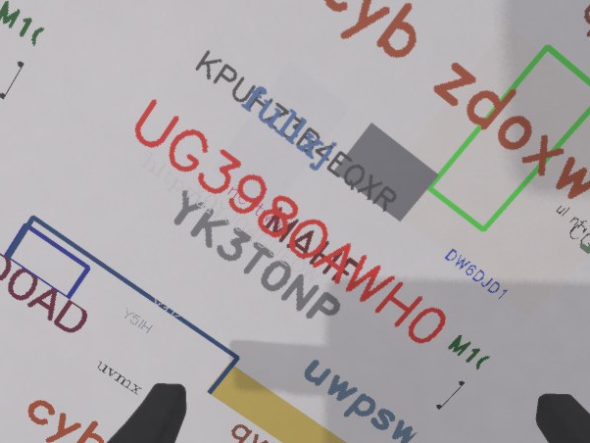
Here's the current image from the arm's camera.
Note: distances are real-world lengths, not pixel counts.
Between the point at 496,17 and the point at 542,36, the distance is 1.0 cm.
The straight-line distance between the point at 424,438 and the point at 123,86 is 10.6 cm.
Looking through the camera, the point at 123,86 is about 11.4 cm away.
From where the picture was taken, the point at 542,36 is about 10.8 cm away.
The estimated depth of the point at 496,17 from the camera is 10.8 cm.
Looking through the camera, the point at 244,330 is about 12.7 cm away.
The point at 424,438 sits 13.2 cm from the camera.
The z-distance from the camera to the point at 290,189 is 11.8 cm.
